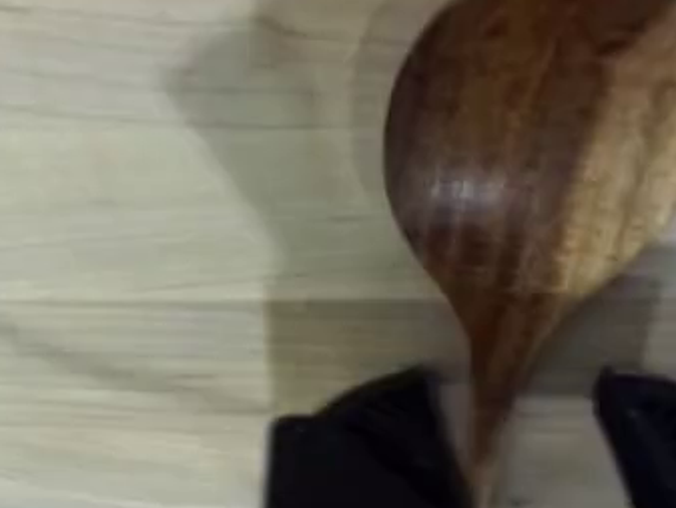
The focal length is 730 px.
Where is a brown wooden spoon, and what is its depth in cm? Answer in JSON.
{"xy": [552, 103], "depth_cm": 15.8}
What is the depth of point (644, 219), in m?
0.171
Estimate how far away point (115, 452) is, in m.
0.227
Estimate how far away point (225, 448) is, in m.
0.225
